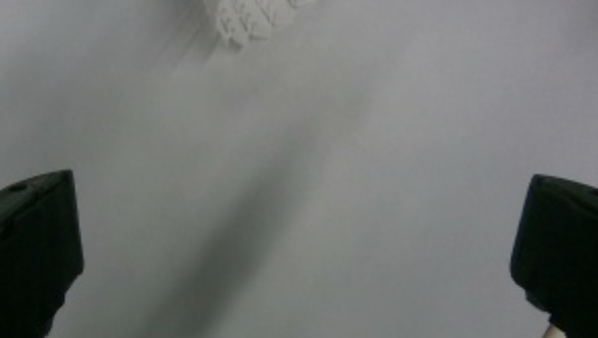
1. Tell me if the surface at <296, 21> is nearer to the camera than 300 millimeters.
yes
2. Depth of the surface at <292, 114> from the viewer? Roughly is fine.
183 millimeters
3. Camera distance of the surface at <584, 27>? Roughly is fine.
217 millimeters
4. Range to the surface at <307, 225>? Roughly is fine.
183 millimeters
